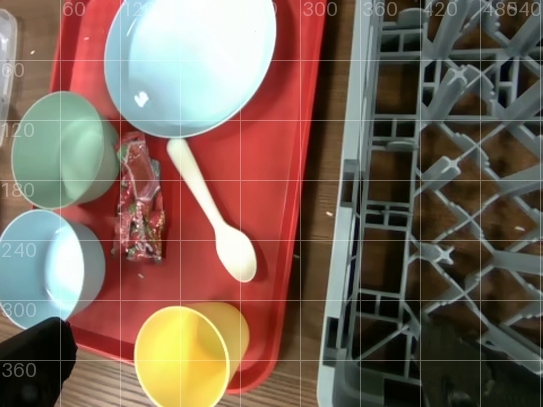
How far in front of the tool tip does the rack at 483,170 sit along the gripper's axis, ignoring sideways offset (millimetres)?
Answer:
Looks like 197 mm.
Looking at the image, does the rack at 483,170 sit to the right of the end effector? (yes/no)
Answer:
Yes
